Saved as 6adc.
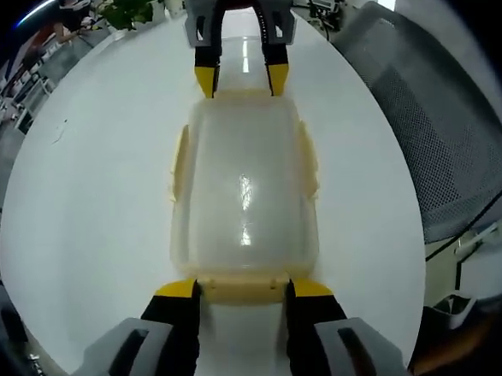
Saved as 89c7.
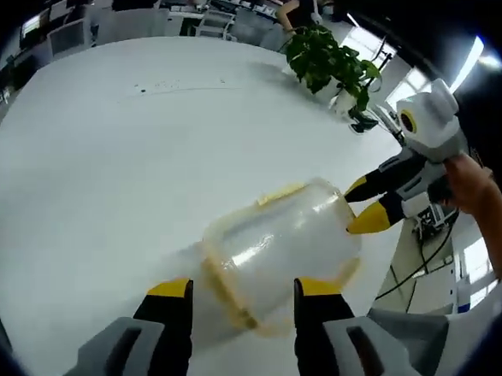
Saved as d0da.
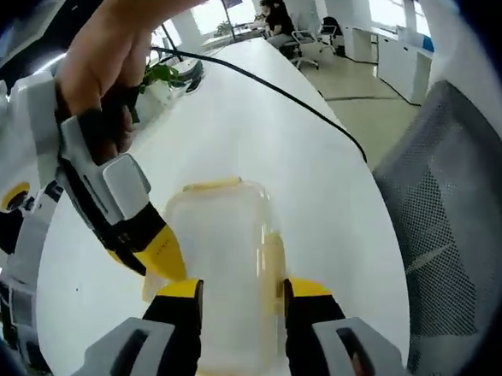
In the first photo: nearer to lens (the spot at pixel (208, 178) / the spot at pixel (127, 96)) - The spot at pixel (208, 178).
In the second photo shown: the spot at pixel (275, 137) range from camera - 344 mm.
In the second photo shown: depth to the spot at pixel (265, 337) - 152 mm.
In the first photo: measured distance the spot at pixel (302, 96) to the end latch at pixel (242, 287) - 206 mm.
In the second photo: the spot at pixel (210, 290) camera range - 164 mm.
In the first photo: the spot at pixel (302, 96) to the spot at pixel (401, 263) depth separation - 75 mm.
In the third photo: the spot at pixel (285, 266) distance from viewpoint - 182 mm.
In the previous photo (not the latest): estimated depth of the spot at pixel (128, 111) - 247 mm.
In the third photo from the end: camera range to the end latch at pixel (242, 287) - 105 mm.
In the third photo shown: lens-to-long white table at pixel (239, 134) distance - 335 mm.
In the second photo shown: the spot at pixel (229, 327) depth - 147 mm.
